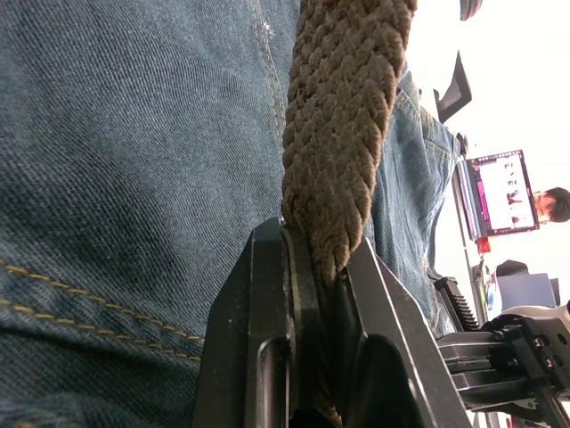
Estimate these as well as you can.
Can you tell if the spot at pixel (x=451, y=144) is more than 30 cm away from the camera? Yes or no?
yes
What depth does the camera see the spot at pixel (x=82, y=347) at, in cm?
8.0
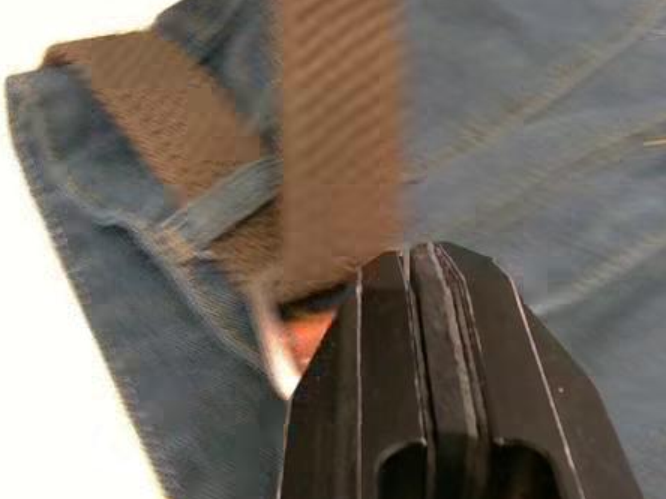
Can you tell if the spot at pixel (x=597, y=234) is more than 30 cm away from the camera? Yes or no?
no
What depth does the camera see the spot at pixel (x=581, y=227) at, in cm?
17.7
